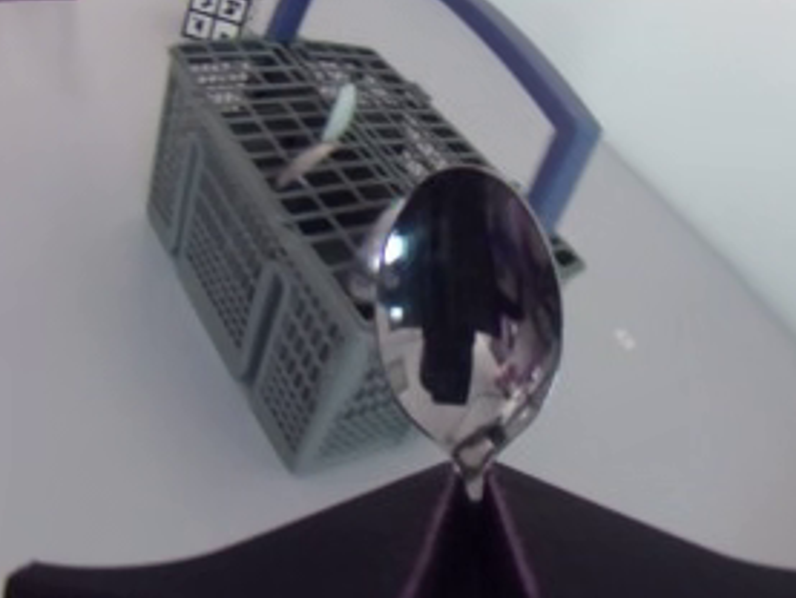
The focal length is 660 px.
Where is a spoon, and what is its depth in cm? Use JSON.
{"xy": [469, 294], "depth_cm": 9.6}
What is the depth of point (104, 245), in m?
0.354
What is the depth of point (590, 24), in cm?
78.5
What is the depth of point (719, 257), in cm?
73.2
